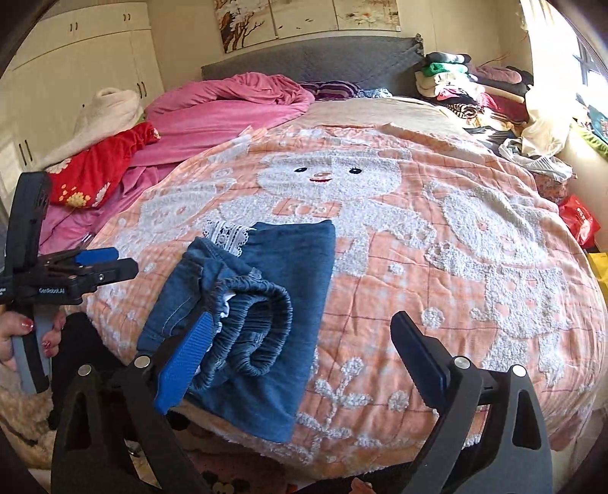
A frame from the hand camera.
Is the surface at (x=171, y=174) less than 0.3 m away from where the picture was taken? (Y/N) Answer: N
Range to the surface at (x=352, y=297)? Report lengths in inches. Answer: It's roughly 8.9 in from the lens.
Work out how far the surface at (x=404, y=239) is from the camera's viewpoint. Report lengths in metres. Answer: Around 0.270 m.
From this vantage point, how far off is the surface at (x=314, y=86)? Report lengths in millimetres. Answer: 1568 mm, roughly.
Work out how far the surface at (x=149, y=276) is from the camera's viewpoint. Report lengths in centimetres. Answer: It's about 30.0 cm away.
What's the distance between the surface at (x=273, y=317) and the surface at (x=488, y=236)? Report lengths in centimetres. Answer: approx 29.7 cm
